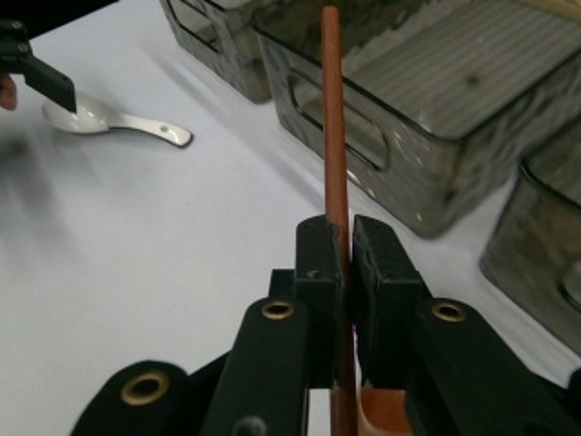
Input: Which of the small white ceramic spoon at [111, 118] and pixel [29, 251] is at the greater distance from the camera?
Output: The small white ceramic spoon at [111, 118] is further away.
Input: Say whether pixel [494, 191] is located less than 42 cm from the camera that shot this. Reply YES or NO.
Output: YES.
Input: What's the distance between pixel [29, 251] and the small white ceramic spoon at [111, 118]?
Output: Roughly 11.9 cm.
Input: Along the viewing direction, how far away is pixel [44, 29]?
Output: Around 49.1 cm.
